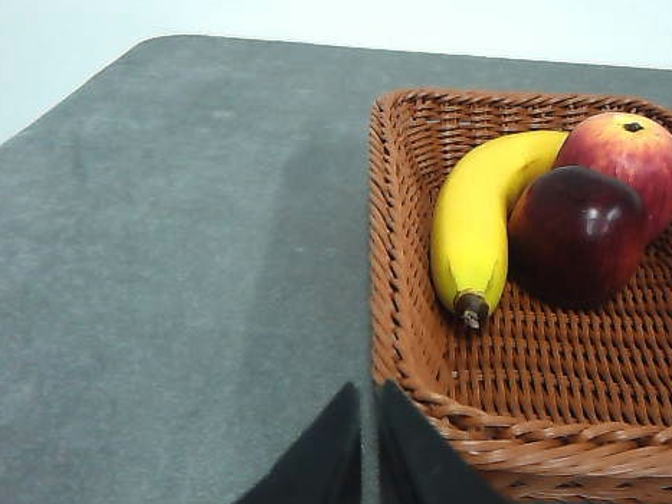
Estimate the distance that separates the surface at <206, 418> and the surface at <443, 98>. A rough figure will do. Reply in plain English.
Straight-line distance, the surface at <206, 418> to the surface at <443, 98>: 10 inches.
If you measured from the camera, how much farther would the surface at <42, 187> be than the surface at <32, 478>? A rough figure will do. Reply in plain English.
From the viewpoint, the surface at <42, 187> is farther than the surface at <32, 478> by approximately 7 inches.
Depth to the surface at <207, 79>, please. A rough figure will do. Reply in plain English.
The distance between the lens and the surface at <207, 79> is 24 inches.
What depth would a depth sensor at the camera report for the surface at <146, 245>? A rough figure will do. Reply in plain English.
From where the picture was taken, the surface at <146, 245> is about 15 inches away.
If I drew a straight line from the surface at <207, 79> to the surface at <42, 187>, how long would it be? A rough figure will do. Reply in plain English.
Measured point to point, the surface at <207, 79> and the surface at <42, 187> are 9 inches apart.
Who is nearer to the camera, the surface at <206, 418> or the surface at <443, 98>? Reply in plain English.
For the surface at <206, 418> versus the surface at <443, 98>, closer to the camera is the surface at <206, 418>.
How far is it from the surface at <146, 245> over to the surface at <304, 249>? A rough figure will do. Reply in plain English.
The distance of the surface at <146, 245> from the surface at <304, 249> is about 4 inches.
